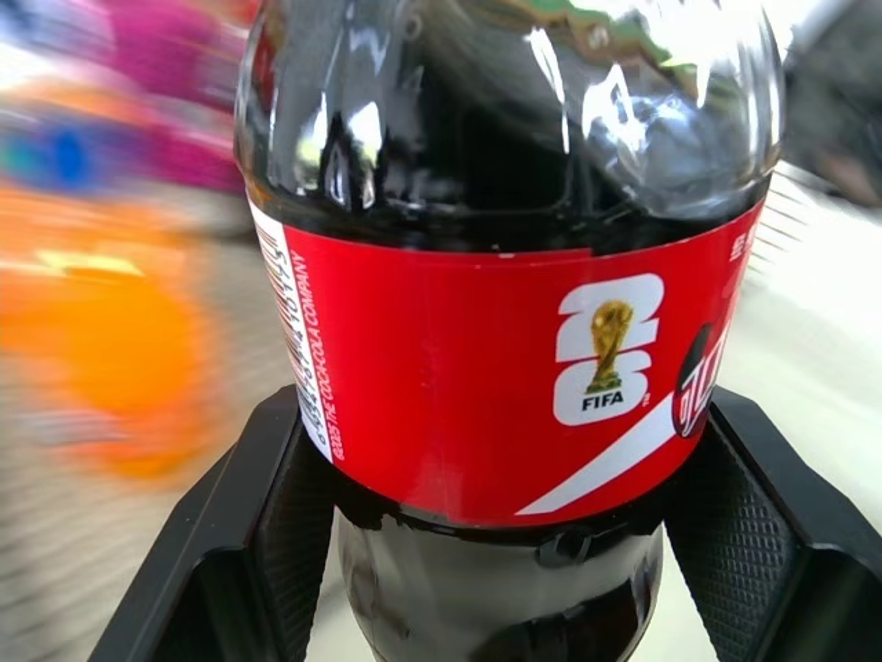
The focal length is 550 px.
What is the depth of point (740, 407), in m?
0.074
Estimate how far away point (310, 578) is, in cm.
7.4
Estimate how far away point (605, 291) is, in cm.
5.1
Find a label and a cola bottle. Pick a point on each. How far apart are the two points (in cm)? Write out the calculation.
Label: pixel (516, 389), depth ≈ 5.3 cm
Cola bottle: pixel (531, 435), depth ≈ 5.6 cm
Difference across the image ≈ 0.5 cm
Depth difference = 5.6 − 5.3 = 0.3 cm
Straight-line distance = √(difference across the image² + depth difference²) = √(0.5² + 0.3²) = 0.6 cm
